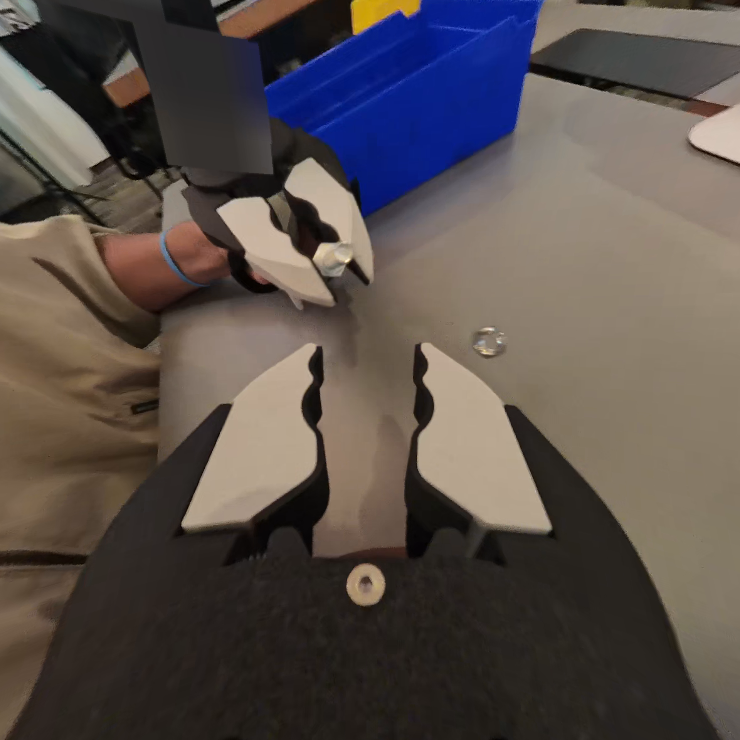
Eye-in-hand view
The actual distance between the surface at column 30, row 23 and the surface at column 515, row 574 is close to 3164 mm.
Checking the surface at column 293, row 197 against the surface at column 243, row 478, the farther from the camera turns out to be the surface at column 293, row 197.
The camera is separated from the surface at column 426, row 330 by 255 mm.
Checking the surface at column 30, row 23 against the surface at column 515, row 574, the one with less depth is the surface at column 515, row 574.
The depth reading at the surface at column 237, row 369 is 295 mm.
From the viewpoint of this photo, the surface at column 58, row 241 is 318 mm away.
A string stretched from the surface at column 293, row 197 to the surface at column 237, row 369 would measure 171 mm.
